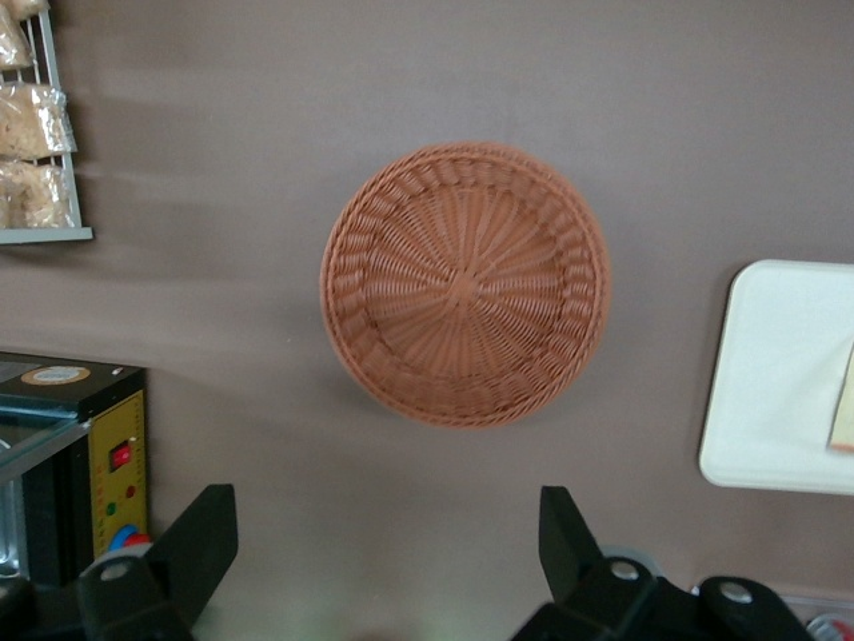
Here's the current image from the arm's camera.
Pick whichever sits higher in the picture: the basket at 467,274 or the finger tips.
the basket at 467,274
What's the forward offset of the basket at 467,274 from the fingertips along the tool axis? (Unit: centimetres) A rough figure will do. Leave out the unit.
41
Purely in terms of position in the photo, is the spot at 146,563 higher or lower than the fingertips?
lower
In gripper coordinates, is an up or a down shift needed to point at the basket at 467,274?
up
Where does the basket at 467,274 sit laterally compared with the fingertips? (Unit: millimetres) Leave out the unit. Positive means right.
54
